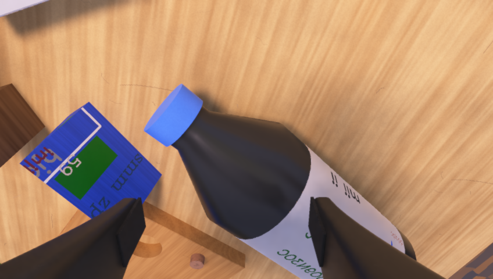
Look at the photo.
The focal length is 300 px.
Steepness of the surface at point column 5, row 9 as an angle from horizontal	1 deg
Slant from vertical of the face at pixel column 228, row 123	9 deg
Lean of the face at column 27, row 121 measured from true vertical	0 deg
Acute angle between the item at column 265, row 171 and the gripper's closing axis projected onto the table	45 deg
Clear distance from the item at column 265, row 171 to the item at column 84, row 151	2 inches
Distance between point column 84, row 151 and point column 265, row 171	4 inches
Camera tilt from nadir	34 deg
